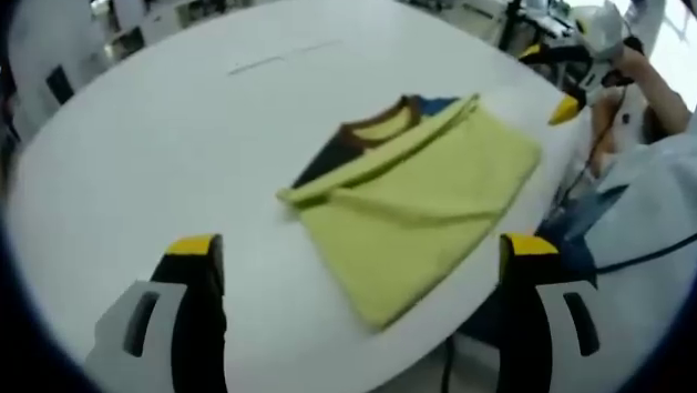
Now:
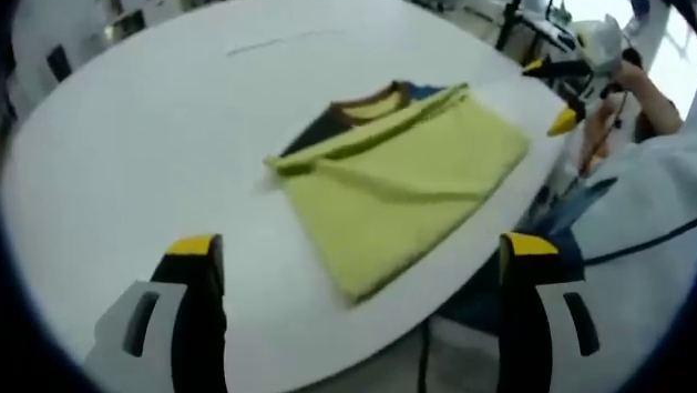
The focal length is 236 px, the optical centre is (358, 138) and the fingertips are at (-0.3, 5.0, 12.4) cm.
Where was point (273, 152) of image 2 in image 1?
[284, 184]
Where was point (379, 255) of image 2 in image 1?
[400, 282]
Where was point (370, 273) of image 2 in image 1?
[392, 300]
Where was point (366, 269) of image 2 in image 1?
[387, 296]
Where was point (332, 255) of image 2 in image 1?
[353, 285]
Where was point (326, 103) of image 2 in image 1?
[336, 126]
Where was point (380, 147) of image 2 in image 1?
[394, 170]
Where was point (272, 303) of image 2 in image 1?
[294, 333]
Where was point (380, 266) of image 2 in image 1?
[402, 293]
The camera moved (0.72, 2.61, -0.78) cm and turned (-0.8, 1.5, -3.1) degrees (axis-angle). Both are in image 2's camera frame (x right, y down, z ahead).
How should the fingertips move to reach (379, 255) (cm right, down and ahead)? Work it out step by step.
Same point in image 1: (400, 282)
Lens distortion: too large to triangulate
Estimated depth ≈ 19.9 cm
Right of the camera ≈ 1.9 cm
Down from the camera ≈ 10.9 cm
Offset = (right, down, depth) − fingertips = (1.9, 10.9, 19.9) − (-0.3, 5.0, 12.4) = (2.2, 5.9, 7.5) cm
Between the fingers? no
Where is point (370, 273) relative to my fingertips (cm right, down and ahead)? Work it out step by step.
Same point in image 1: (392, 300)
Lens distortion: too large to triangulate
Estimated depth ≈ 18.7 cm
Right of the camera ≈ 1.1 cm
Down from the camera ≈ 12.1 cm
Offset = (right, down, depth) − fingertips = (1.1, 12.1, 18.7) − (-0.3, 5.0, 12.4) = (1.4, 7.1, 6.3) cm
Between the fingers? no
